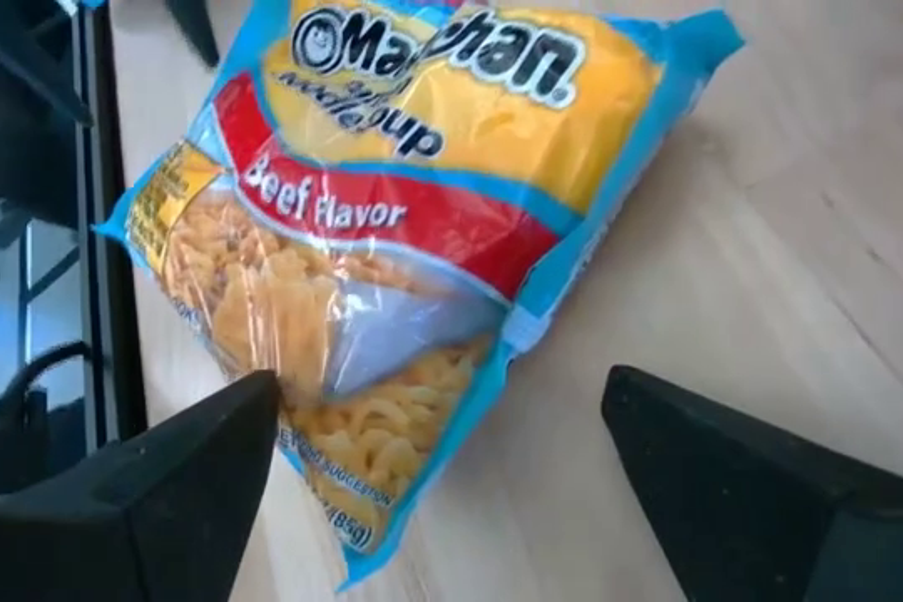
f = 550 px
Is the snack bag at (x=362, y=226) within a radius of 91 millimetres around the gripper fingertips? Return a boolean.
true
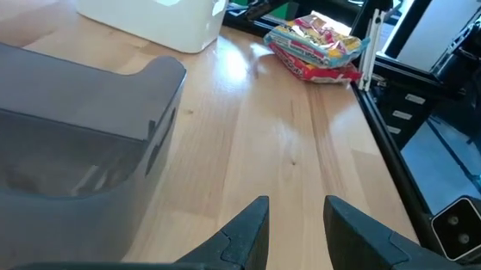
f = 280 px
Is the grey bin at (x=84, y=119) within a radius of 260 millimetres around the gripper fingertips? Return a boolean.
true
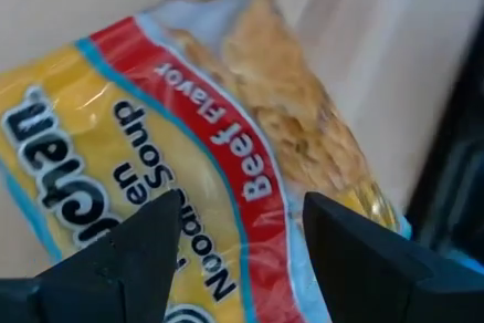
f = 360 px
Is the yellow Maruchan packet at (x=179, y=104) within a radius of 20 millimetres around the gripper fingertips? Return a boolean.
false
